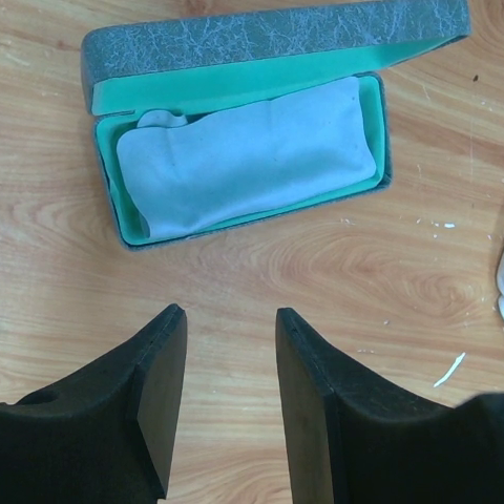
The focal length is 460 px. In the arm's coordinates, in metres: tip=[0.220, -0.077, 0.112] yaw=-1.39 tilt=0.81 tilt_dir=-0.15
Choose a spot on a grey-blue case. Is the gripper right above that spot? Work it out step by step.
Grey-blue case: pixel (280, 40)
Where the gripper would land: (166, 267)
Error right in the image ~ 0.023 m
Error up in the image ~ 0.093 m
Image right, in the arm's axes = (cos(yaw), sin(yaw)) = (cos(-1.39), sin(-1.39)) = (0.180, -0.984)
Image up, in the arm's axes = (-sin(yaw), cos(yaw)) = (0.984, 0.180)
Move = error right * image right + error up * image up = 0.023 * (0.180, -0.984) + 0.093 * (0.984, 0.180) = (0.096, -0.006) m
Target = tip + move = (0.220, -0.077) + (0.096, -0.006) = (0.316, -0.083) m
Length of the move = sqrt(0.096**2 + (-0.006)**2) = 0.096 m
Lined up (within 0.02 m)? 0.096 >= 0.02, so no
